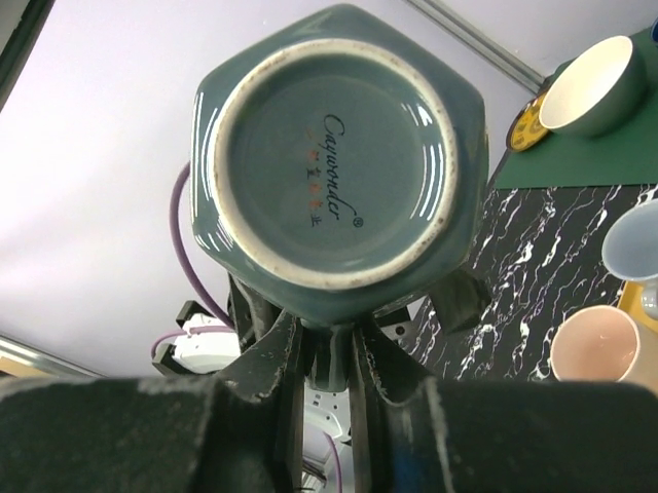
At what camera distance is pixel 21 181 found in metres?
0.764

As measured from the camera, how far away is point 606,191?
0.570 meters

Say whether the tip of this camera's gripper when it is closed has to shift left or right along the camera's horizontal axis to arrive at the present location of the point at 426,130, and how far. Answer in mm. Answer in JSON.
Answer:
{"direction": "right", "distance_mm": 19}

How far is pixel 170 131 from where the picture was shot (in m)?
0.795

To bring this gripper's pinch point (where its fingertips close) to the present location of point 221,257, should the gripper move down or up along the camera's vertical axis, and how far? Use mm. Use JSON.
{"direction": "up", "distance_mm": 18}

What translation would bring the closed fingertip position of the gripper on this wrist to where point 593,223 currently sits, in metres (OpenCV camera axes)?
(0.370, -0.058, 0.414)

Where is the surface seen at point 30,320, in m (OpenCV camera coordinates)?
(-0.610, 0.141, 0.802)

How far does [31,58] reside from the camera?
0.738 meters

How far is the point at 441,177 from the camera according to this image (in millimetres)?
74

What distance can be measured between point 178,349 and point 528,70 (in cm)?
91.9

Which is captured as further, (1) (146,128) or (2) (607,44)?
(1) (146,128)

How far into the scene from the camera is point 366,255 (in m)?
0.076

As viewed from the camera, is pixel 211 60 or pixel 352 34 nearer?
pixel 352 34

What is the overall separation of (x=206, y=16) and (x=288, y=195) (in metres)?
0.858

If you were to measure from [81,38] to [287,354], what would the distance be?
907 mm

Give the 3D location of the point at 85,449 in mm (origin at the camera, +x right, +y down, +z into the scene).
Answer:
(-19, 15, 31)

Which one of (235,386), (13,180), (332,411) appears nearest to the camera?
(235,386)

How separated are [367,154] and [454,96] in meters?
0.019

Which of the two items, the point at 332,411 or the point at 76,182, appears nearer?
the point at 332,411

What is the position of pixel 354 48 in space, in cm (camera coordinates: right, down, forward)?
(0.4, -3.6, 7.1)

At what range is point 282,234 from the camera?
0.253 ft

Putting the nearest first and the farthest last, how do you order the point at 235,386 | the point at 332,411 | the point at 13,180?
the point at 235,386
the point at 332,411
the point at 13,180

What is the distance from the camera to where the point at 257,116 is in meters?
0.076

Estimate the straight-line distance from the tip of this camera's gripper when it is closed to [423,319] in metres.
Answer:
0.745

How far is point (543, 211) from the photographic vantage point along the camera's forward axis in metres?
0.672

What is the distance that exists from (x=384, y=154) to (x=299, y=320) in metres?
0.054
